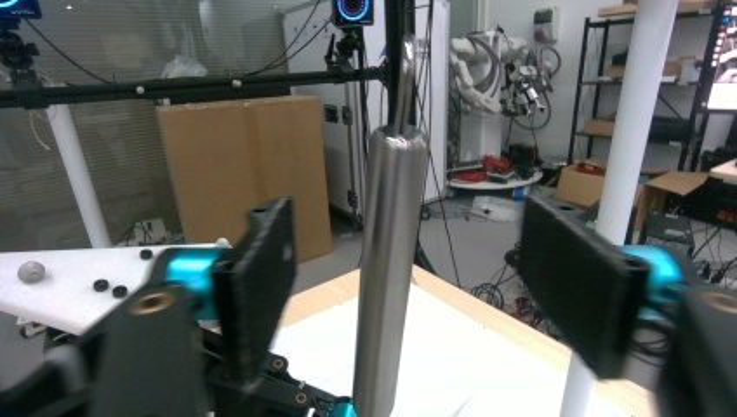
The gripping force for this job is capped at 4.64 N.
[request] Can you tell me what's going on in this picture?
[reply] A shiny metal cylinder with a thin bent rod at its top stands upright between two blurry black gripper fingers in a cluttered robotics lab.
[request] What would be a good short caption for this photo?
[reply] Metal cylinder between gripper fingers in a lab
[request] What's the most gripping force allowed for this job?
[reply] 4.64 N
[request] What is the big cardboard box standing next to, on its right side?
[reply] A white cabinet or panel
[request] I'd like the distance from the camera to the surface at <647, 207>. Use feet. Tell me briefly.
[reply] 7.0 feet.
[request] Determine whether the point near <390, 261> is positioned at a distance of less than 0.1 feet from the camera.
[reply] nope
